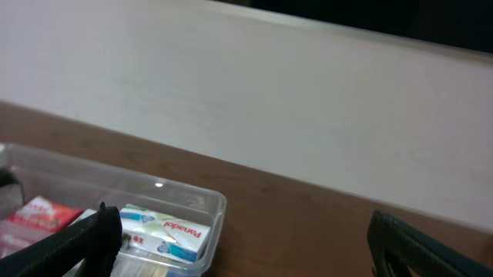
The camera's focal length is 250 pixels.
Input: What is the lateral distance, with direction, from the gripper tips to the container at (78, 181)?
Options: right: 23.9 cm | left: 23.9 cm
Output: left: 23.9 cm
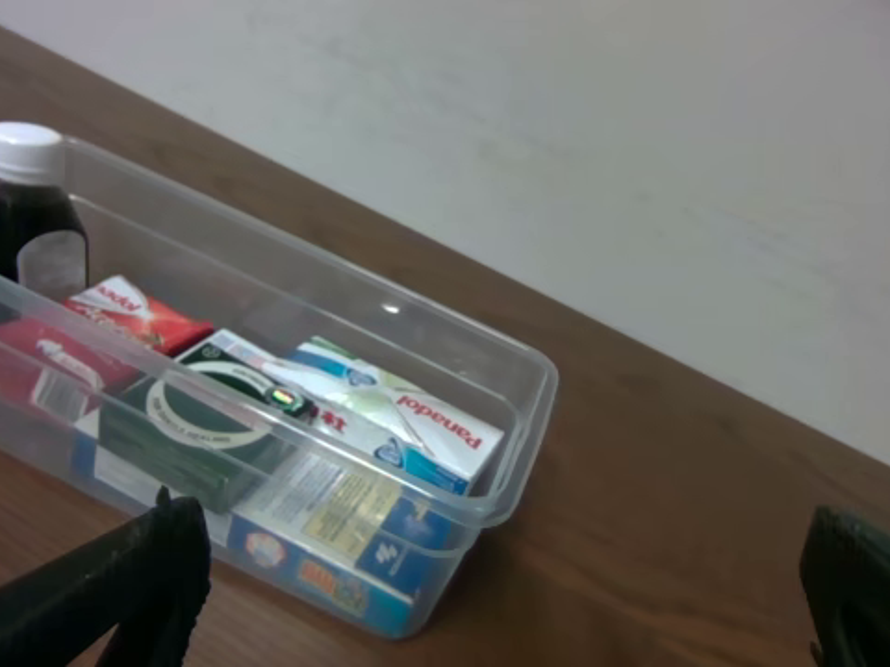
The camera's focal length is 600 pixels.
Input: What is the lateral distance, with direction, from the gripper tips to the round white cap?
Options: right: 23.1 cm | left: 23.1 cm
Output: left: 23.1 cm
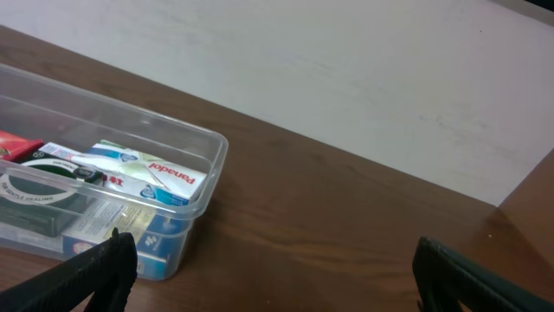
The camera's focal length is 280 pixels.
Input: What is the lateral distance, with direction, from the gripper tips to the container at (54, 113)?
Options: left: 24.2 cm | right: 24.2 cm
Output: left: 24.2 cm
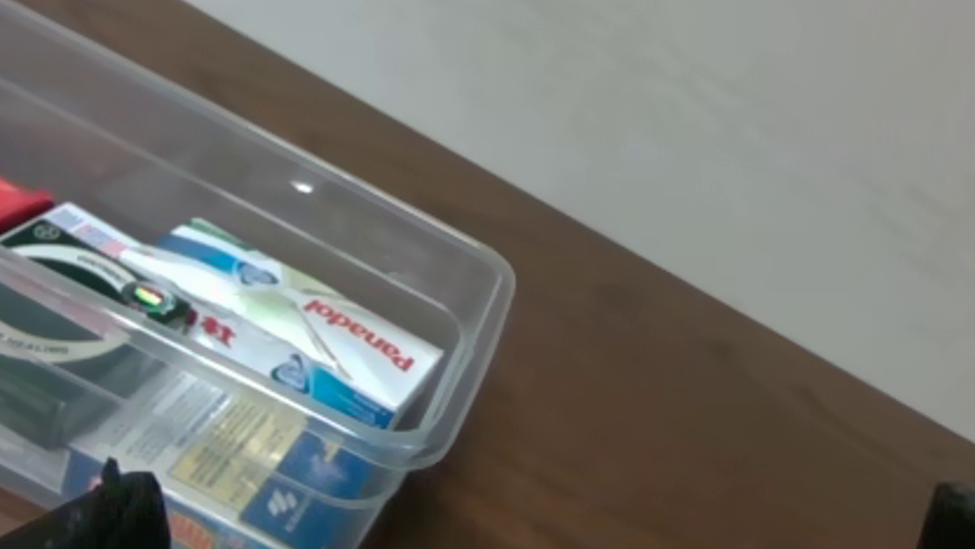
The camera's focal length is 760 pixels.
Input: What is the lateral distance, with direction, from the gripper tips to the container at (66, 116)?
Options: right: 20.8 cm | left: 20.8 cm
Output: left: 20.8 cm
